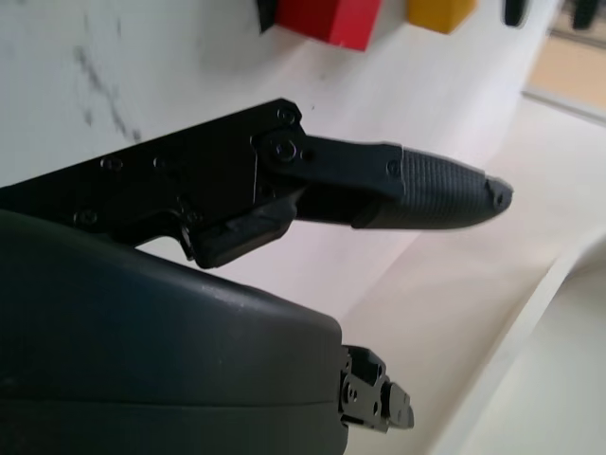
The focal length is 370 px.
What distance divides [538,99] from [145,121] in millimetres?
1357

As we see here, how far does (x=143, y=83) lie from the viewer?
20.0 centimetres

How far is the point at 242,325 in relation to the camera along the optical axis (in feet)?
0.229

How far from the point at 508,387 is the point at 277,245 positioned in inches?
24.70

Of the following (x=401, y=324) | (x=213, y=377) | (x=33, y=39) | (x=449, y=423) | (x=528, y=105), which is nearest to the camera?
(x=213, y=377)

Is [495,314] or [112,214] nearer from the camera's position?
[112,214]

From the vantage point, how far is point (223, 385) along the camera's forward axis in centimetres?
6.6

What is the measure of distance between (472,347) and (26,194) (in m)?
0.839

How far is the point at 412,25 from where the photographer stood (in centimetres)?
35.0

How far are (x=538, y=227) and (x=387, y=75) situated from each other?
2.547ft

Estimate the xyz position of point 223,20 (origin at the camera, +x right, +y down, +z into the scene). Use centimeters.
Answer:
(-5.0, -12.0, 21.3)

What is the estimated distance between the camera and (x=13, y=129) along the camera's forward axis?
168mm

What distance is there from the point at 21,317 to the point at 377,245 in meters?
0.615

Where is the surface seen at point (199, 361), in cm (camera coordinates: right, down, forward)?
(-1.9, 2.2, 6.2)

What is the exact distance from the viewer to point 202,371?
6.3 cm

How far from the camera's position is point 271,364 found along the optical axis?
0.075 metres

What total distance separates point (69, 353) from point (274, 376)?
0.126ft

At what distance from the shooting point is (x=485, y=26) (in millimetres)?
461

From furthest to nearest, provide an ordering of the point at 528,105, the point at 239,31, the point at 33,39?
the point at 528,105
the point at 239,31
the point at 33,39

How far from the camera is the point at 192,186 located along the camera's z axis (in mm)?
80

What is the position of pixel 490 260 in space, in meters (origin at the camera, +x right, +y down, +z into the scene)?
(0.434, 0.077, 0.893)

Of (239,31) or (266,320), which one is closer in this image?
(266,320)

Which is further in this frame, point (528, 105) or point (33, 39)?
point (528, 105)
